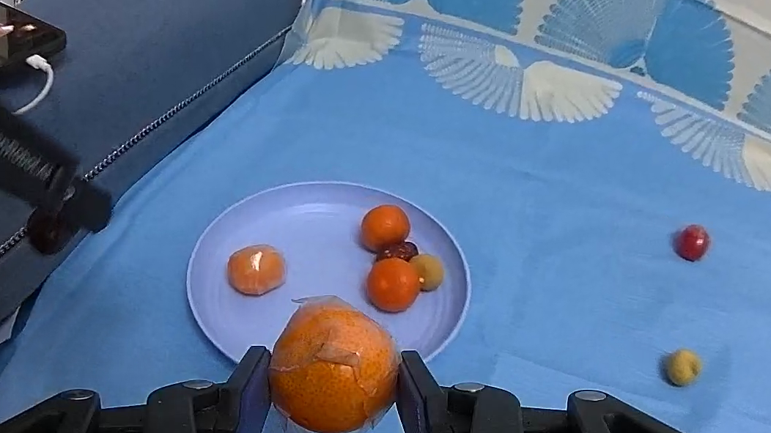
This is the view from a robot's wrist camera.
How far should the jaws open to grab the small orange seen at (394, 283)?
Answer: 3.6 cm
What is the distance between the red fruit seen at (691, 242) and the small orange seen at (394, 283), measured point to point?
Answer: 28.1 cm
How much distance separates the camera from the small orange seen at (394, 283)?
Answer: 36.5 cm
